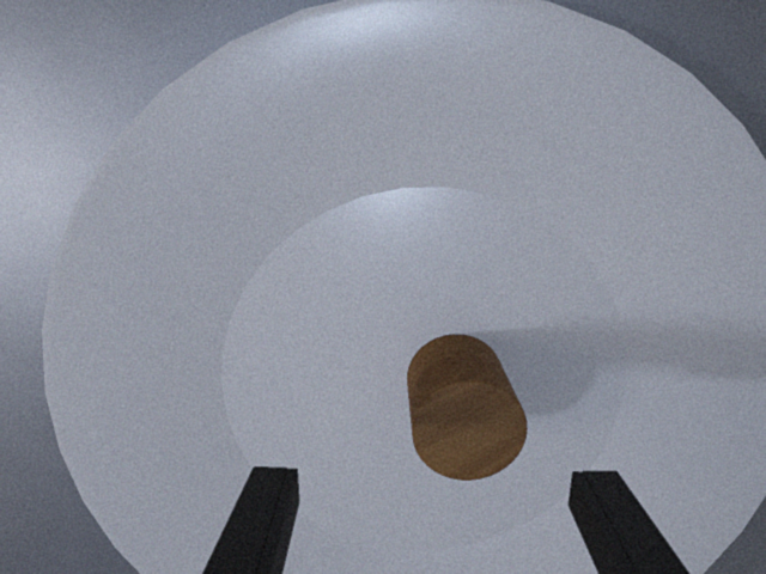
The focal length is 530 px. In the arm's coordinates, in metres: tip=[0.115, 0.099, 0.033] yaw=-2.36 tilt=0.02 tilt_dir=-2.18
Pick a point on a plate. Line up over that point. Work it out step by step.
Plate: pixel (397, 238)
Going straight down, the gripper lands at: (423, 416)
Offset right in the picture ≈ -0.007 m
Offset up in the picture ≈ 0.045 m
Picture right, in the arm's axes = (cos(yaw), sin(yaw)) = (cos(-2.36), sin(-2.36)) = (-0.710, -0.704)
Picture up, in the arm's axes = (-sin(yaw), cos(yaw)) = (0.704, -0.710)
Move = offset right × picture right + offset up × picture up = -0.007 × (-0.710, -0.704) + 0.045 × (0.704, -0.710) = (0.037, -0.027) m
New position = tip + move = (0.115, 0.099) + (0.037, -0.027) = (0.152, 0.072) m
Distance to move = √(0.037² + (-0.027)²) = 0.046 m
Lined up to begin with (within 0.02 m)? 0.046 ≥ 0.02, so no
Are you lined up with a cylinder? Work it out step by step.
Cylinder: pixel (463, 409)
Going straight down, the gripper lands at: (423, 416)
Offset right in the picture ≈ 0.011 m
Offset up in the picture ≈ 0.001 m
Picture right, in the arm's axes = (cos(yaw), sin(yaw)) = (cos(-2.36), sin(-2.36)) = (-0.710, -0.704)
Picture up, in the arm's axes = (-sin(yaw), cos(yaw)) = (0.704, -0.710)
Move = offset right × picture right + offset up × picture up = 0.011 × (-0.710, -0.704) + 0.001 × (0.704, -0.710) = (-0.007, -0.008) m
New position = tip + move = (0.115, 0.099) + (-0.007, -0.008) = (0.108, 0.091) m
Distance to move = √((-0.007)² + (-0.008)²) = 0.011 m
Lined up (within 0.02 m)? 0.011 < 0.02, so yes
